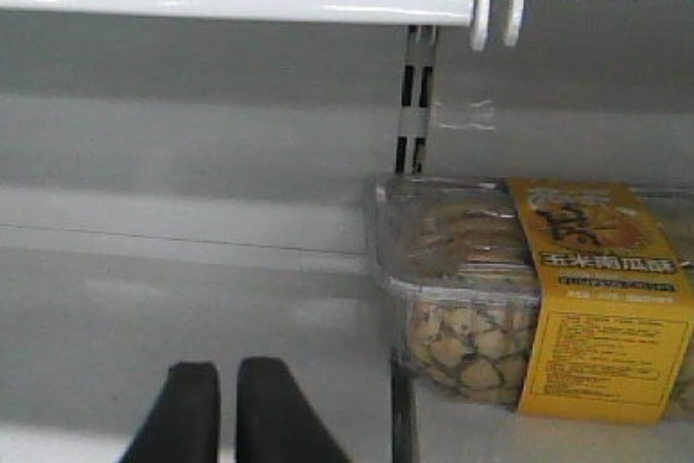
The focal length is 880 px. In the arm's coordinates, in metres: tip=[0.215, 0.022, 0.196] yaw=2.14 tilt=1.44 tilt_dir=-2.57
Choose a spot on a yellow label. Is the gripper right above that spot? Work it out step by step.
Yellow label: pixel (619, 304)
Where the gripper would land: below the picture
Error right in the picture ~ 0.197 m
Error up in the picture ~ 0.265 m
Picture right, in the arm's axes = (cos(yaw), sin(yaw)) = (cos(2.14), sin(2.14)) = (-0.539, 0.842)
Picture up, in the arm's axes = (-sin(yaw), cos(yaw)) = (-0.842, -0.539)
Move = error right * picture right + error up * picture up = 0.197 * (-0.539, 0.842) + 0.265 * (-0.842, -0.539) = (-0.329, 0.023) m
Goal = tip + move = (0.215, 0.022) + (-0.329, 0.023) = (-0.114, 0.045) m
Length of the move = sqrt((-0.329)**2 + 0.023**2) = 0.330 m
Lined up (within 0.02 m)? 0.330 >= 0.02, so no
